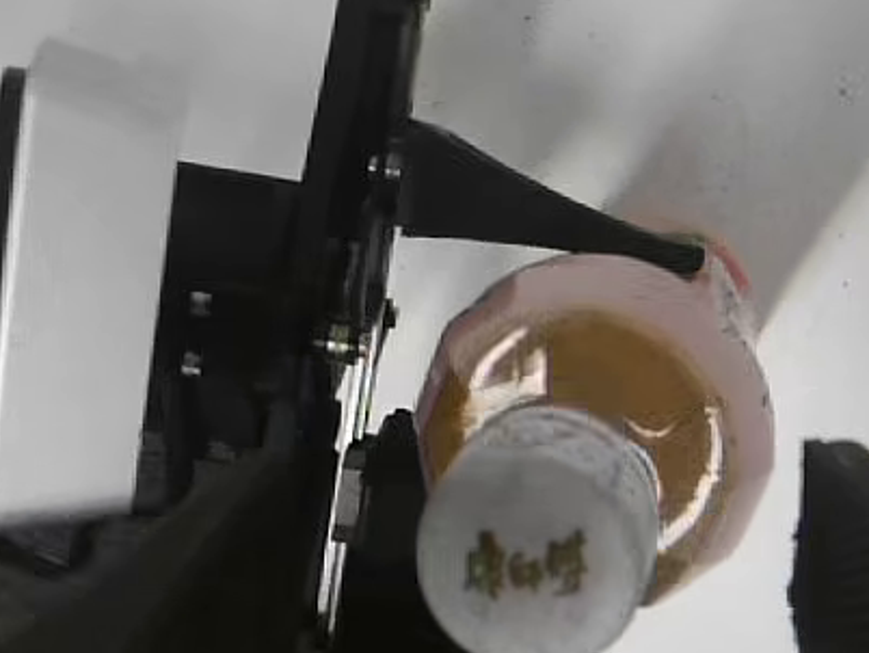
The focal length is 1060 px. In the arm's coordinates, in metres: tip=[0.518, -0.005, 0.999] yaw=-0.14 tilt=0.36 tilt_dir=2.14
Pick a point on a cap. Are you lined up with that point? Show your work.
Cap: pixel (535, 565)
Where the gripper would land: (558, 508)
Offset right in the picture ~ -0.003 m
Offset up in the picture ~ -0.007 m
Picture right, in the arm's axes = (cos(yaw), sin(yaw)) = (cos(-0.14), sin(-0.14)) = (0.990, -0.140)
Picture up, in the arm's axes = (-sin(yaw), cos(yaw)) = (0.140, 0.990)
Move = offset right * picture right + offset up * picture up = -0.003 * (0.990, -0.140) + (-0.007) * (0.140, 0.990) = (-0.004, -0.007) m
Target = tip + move = (0.518, -0.005) + (-0.004, -0.007) = (0.514, -0.012) m
Length of the move = sqrt((-0.004)**2 + (-0.007)**2) = 0.008 m
Lined up (within 0.02 m)? 0.008 < 0.02, so yes
